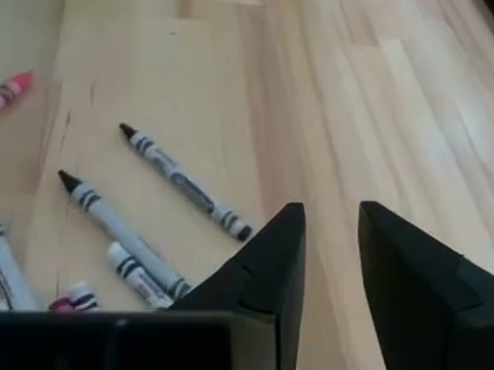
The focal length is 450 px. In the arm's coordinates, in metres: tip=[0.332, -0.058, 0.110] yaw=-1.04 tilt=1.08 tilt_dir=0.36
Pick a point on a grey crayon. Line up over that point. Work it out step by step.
Grey crayon: pixel (81, 191)
Where the gripper would land: (237, 348)
Error right in the image ≈ -0.082 m
Error up in the image ≈ 0.061 m
Image right, in the arm's axes = (cos(yaw), sin(yaw)) = (cos(-1.04), sin(-1.04)) = (0.506, -0.862)
Image up, in the arm's axes = (-sin(yaw), cos(yaw)) = (0.862, 0.506)
Move = error right × image right + error up × image up = -0.082 × (0.506, -0.862) + 0.061 × (0.862, 0.506) = (0.011, 0.102) m
Target = tip + move = (0.332, -0.058) + (0.011, 0.102) = (0.343, 0.044) m
Distance to move = √(0.011² + 0.102²) = 0.103 m
Lined up before the move (within 0.02 m)? 0.103 ≥ 0.02, so no
